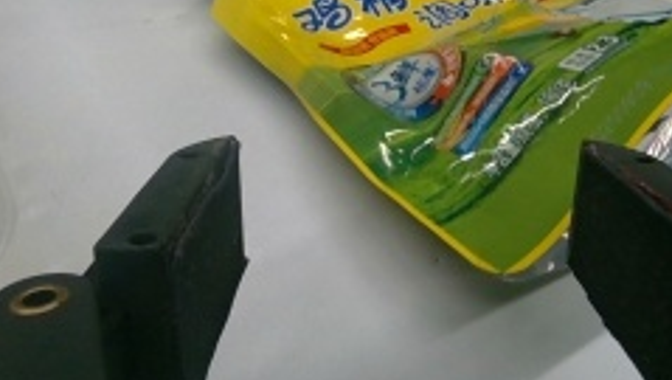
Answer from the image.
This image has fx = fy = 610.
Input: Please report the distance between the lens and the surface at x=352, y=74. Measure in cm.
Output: 19.6 centimetres
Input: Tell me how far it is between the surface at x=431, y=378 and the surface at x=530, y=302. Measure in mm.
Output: 32 millimetres
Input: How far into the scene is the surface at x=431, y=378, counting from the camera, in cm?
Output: 14.1 centimetres
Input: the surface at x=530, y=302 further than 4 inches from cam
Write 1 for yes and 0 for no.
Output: 1
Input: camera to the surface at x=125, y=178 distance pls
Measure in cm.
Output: 19.0 centimetres
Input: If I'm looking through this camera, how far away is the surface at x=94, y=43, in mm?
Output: 240 millimetres
